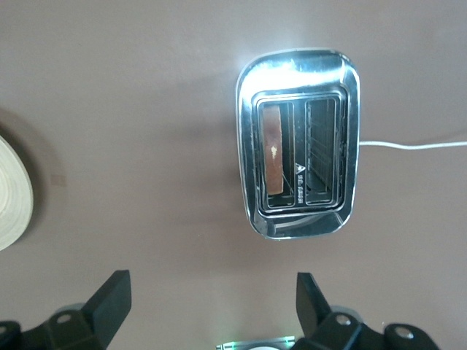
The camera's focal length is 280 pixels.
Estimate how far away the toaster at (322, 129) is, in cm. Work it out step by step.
Actual size ≈ 19.6 cm
Opposite edges: (272, 53), (356, 180)
Apparent size = √((356 − 272)² + (180 − 53)²) = 152 px
Distance from the camera = focal length × actual size ÷ apparent size = 280 × 19.6 ÷ 152 = 36.1 cm
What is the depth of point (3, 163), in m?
0.505
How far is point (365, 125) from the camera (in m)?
0.537
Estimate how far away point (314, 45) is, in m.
0.491
